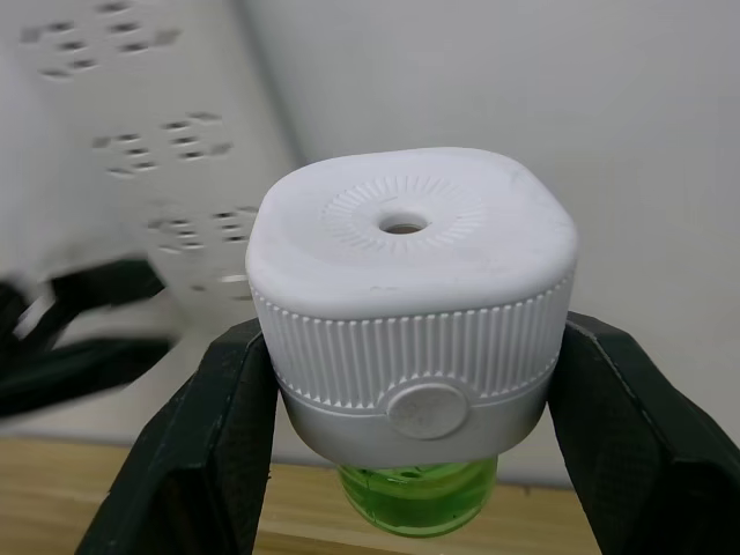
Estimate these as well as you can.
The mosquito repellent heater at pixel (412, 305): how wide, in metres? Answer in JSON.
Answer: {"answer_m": 0.052}
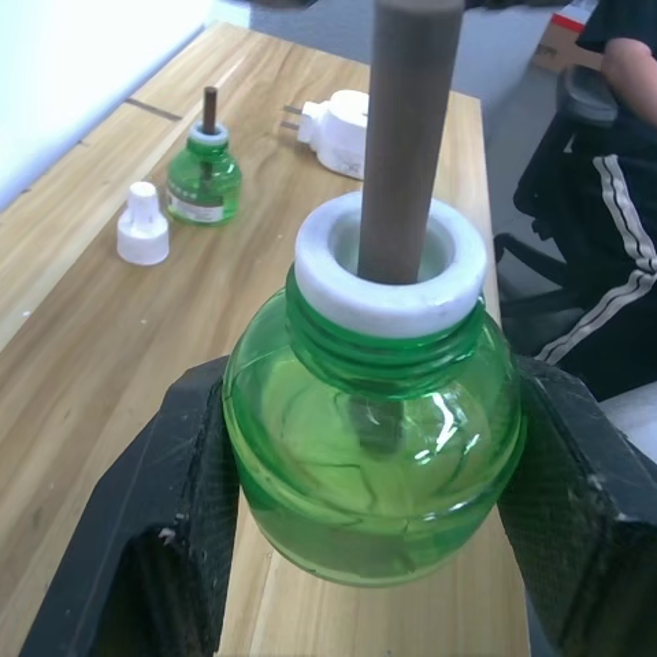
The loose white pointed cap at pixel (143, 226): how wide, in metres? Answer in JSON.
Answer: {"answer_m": 0.023}
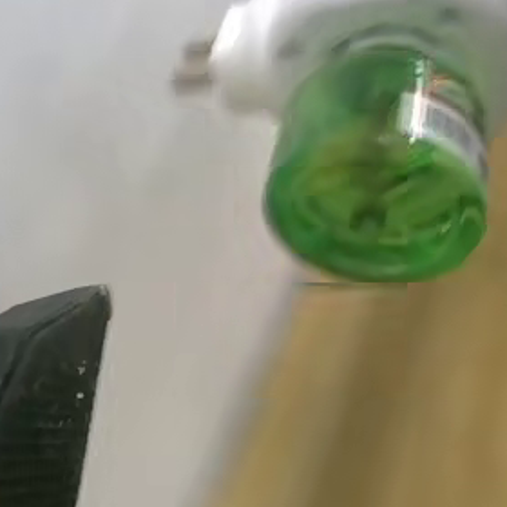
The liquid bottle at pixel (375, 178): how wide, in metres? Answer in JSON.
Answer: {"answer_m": 0.039}
